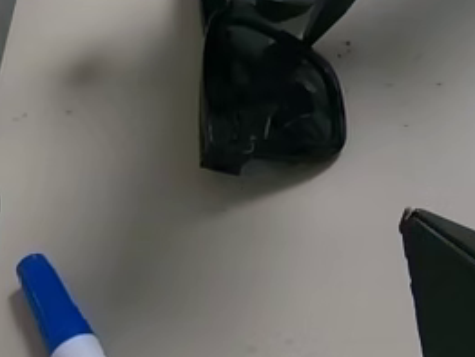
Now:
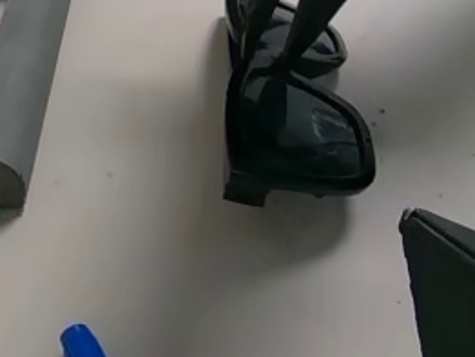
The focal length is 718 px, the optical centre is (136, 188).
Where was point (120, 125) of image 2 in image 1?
[81, 61]
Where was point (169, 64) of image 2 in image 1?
out of view
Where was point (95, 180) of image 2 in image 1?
[55, 114]
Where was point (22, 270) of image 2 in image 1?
out of view
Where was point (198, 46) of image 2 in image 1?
out of view
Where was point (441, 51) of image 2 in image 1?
out of view
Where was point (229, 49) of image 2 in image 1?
out of view
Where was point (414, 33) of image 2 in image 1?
out of view
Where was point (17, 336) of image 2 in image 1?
out of view
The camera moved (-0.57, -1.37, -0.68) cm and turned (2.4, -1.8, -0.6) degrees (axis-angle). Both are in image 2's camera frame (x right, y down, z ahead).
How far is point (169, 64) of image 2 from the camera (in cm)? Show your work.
Match in image 1: out of view, so can't triangulate
Estimated depth ≈ 32.5 cm
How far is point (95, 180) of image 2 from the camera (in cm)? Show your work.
Match in image 1: (55, 114)
Lens distortion: small
Without the rotation = (55, 114) rotated by (-2.4, 1.8, 0.6) degrees = (79, 144)
Parallax in y = 144 − 180 = -36 px
Pixels from centre = 144 − 188 = -44 px
Depth = (focal length × move down − pixels from centre × move ahead) / parallax = (718 × (-1.37) − (-44) × (-0.68)) / (-36) = (-983.66 − 29.92) / (-36) = -1013.58 / (-36) = 28.2 cm
